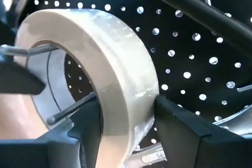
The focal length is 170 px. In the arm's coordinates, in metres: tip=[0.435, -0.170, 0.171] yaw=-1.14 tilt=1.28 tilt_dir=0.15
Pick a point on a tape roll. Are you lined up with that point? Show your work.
Tape roll: at (99, 73)
Where the gripper would land if lowered vertically: (129, 103)
Gap right in the picture: about -0.031 m
Gap up in the picture: about 0.000 m
Picture right, in the arm's axes = (cos(yaw), sin(yaw)) = (cos(-1.14), sin(-1.14)) = (0.418, -0.909)
Picture up, in the arm's axes = (-sin(yaw), cos(yaw)) = (0.909, 0.418)
Move = gap right * picture right + gap up * picture up = -0.031 * (0.418, -0.909) + 0.000 * (0.909, 0.418) = (-0.013, 0.028) m
New position = tip + move = (0.435, -0.170) + (-0.013, 0.028) = (0.422, -0.142) m
Distance to move = sqrt((-0.013)^2 + 0.028^2) = 0.031 m
Lined up (within 0.02 m)? 0.031 >= 0.02, so no
